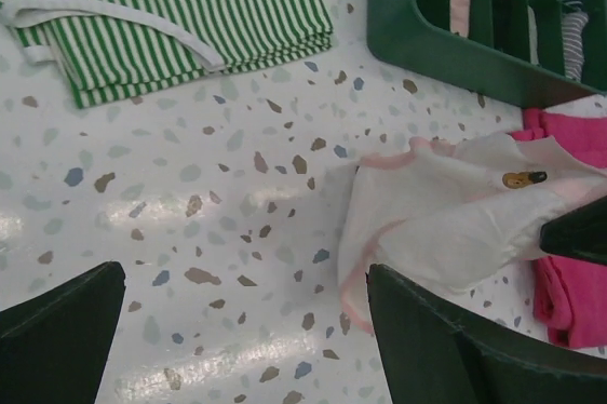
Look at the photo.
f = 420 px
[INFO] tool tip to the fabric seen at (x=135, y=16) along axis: 26.8 centimeters
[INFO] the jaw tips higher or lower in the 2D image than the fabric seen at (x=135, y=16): lower
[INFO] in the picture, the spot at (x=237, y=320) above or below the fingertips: below
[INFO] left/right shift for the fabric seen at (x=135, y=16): 10.0 centimeters left
